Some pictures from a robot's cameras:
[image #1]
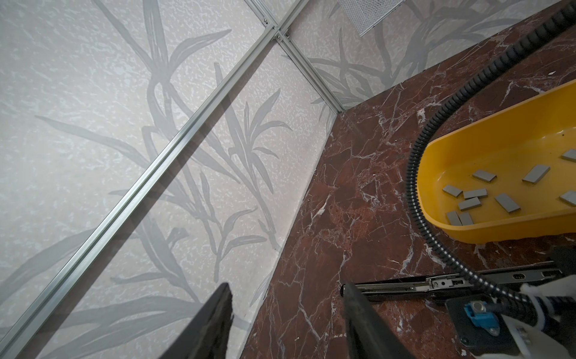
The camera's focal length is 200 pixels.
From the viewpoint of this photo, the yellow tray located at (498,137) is 309 mm away.
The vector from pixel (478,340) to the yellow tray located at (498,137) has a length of 297 mm.
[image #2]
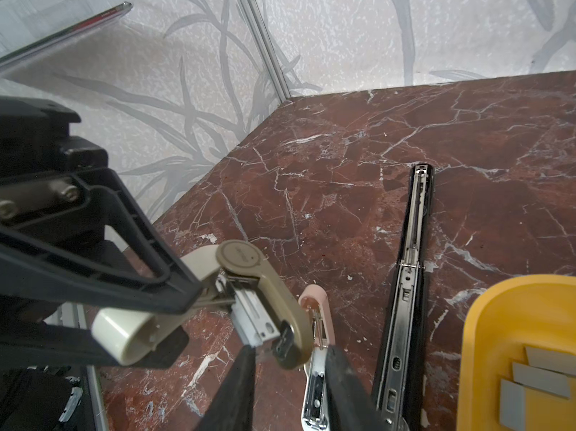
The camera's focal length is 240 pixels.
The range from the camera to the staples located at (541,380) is 164 mm.
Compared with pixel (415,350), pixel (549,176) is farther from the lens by 70 mm.
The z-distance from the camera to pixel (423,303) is 221 mm.
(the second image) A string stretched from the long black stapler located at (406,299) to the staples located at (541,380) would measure 92 mm.
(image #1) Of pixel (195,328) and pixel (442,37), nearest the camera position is pixel (195,328).
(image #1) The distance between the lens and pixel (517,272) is 220 mm.
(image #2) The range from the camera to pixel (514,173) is 281 mm.
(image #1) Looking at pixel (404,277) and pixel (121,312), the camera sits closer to pixel (404,277).
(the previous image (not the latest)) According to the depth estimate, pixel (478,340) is 150 mm from the camera.
